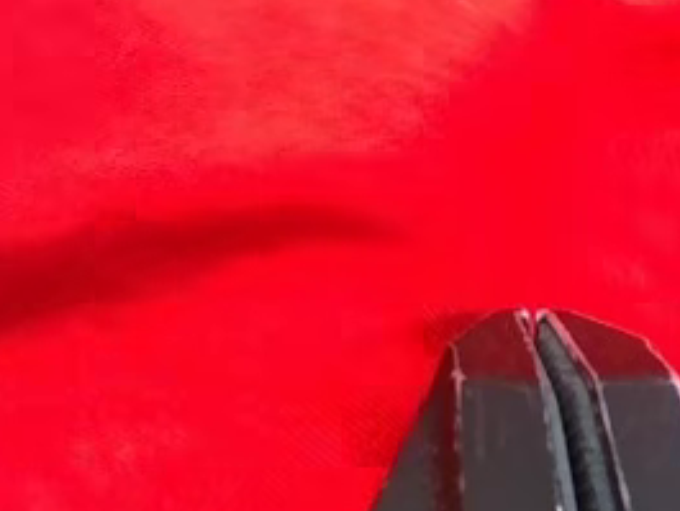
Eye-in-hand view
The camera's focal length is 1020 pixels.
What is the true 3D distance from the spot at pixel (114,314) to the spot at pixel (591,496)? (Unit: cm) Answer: It's about 5.0 centimeters.
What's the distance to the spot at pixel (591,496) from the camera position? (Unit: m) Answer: Close to 0.066 meters.
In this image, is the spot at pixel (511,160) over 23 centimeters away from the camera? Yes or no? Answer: no
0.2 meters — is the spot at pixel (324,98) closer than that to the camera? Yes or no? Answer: yes
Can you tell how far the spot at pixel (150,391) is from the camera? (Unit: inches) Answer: It's about 3.7 inches away.
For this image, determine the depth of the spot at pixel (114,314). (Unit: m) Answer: Around 0.097 meters.
